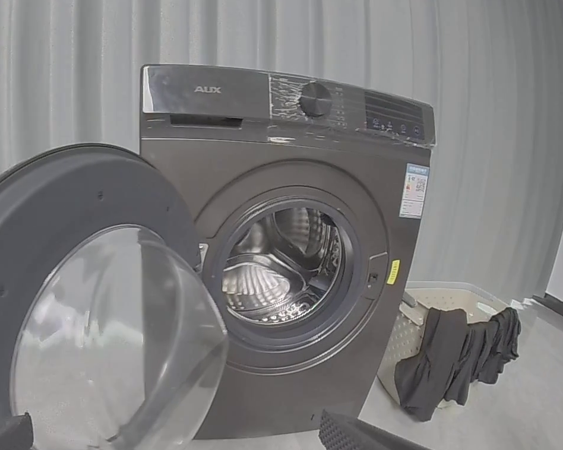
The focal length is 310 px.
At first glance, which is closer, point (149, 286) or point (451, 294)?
point (149, 286)

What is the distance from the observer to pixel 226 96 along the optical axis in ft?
1.63

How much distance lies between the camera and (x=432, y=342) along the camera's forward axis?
2.707 ft

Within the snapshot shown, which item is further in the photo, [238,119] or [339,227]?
[339,227]

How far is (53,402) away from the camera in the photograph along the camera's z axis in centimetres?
18.1

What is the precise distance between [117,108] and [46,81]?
10.83 inches

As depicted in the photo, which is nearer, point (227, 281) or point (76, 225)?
point (76, 225)

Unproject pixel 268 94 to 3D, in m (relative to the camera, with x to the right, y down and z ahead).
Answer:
(-0.013, -0.221, 0.523)

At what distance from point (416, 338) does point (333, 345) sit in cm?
35.8

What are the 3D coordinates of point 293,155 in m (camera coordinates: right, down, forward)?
(0.023, -0.121, 0.562)

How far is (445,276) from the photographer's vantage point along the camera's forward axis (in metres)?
1.65

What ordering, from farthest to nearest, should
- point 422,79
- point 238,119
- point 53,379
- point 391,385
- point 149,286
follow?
point 422,79 → point 391,385 → point 238,119 → point 149,286 → point 53,379

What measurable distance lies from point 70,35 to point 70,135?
0.33 m

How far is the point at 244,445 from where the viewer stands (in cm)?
68.3

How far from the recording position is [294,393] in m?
0.70

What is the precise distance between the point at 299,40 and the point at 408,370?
1.10 meters

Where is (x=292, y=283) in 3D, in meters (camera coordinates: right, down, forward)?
(0.036, 0.173, 0.939)

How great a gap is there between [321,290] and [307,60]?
30.71 inches

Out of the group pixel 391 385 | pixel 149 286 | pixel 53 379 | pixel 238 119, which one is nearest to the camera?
pixel 53 379

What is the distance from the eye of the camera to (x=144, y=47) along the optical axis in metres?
0.86

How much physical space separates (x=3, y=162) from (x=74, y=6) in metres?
0.58

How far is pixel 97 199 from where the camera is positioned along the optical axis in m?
0.25

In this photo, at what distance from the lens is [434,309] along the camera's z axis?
2.803 ft
